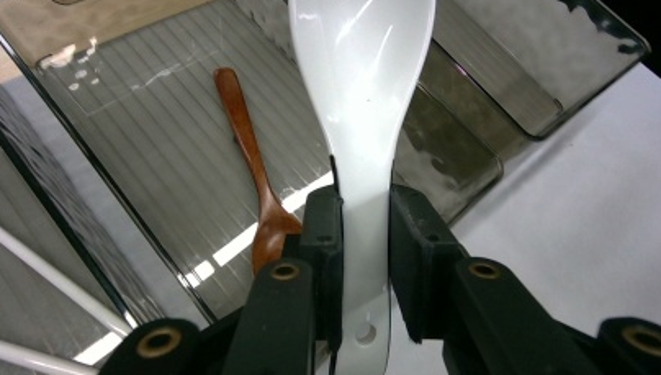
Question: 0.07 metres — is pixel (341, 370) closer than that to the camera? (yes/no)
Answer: No

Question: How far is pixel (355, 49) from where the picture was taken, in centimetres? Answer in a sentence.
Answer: The camera sees pixel (355, 49) at a depth of 8.7 centimetres.

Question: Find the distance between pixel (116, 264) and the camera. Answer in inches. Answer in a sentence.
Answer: Pixel (116, 264) has a depth from the camera of 7.3 inches.

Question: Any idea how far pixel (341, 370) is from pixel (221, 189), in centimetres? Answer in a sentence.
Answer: Measured point to point, pixel (341, 370) and pixel (221, 189) are 15.9 centimetres apart.

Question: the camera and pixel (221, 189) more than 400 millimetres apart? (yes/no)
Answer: No

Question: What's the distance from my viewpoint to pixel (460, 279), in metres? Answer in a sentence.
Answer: Pixel (460, 279) appears at a camera distance of 0.064 metres.

